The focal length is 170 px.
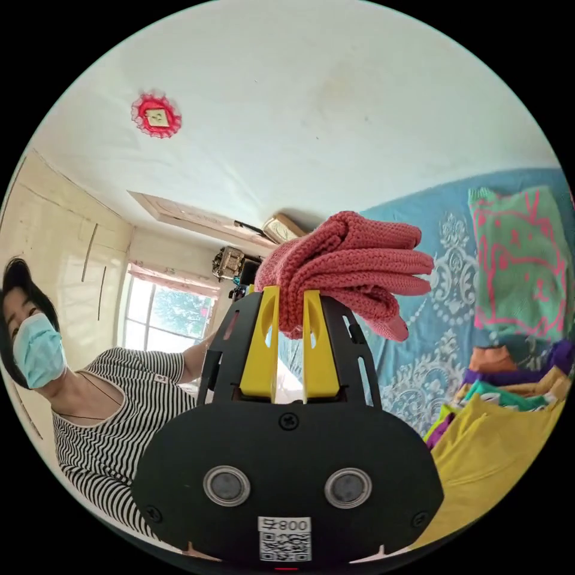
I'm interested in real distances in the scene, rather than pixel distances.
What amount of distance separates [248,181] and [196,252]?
2.715 metres

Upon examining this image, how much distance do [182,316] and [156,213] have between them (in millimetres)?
2302

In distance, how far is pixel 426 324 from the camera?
0.366 meters

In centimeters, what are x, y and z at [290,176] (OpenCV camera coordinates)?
(0.1, -49.9, 63.0)

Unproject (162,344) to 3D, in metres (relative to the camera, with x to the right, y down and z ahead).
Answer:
(-2.924, 1.214, 3.077)

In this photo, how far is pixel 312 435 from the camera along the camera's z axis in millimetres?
40

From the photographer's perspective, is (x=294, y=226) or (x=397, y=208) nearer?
(x=397, y=208)

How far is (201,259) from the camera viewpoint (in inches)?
116.41

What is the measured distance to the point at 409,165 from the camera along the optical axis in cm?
35.4

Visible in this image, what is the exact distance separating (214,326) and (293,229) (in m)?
2.941

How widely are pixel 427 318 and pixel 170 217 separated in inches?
104.12

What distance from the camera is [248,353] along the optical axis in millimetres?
71

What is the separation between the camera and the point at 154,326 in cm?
299.9

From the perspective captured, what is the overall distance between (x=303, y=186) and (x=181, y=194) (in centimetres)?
92.6

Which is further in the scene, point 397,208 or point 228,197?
point 228,197

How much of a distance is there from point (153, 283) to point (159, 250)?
71.1cm

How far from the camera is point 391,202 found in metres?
0.549

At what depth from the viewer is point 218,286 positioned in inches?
122.41

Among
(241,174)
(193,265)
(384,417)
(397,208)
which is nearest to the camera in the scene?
(384,417)

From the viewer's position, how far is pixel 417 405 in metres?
0.304

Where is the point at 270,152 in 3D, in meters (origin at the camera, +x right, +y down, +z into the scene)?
(-0.074, -0.530, 0.505)

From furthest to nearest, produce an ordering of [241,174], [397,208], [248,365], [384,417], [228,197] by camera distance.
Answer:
[228,197], [241,174], [397,208], [248,365], [384,417]
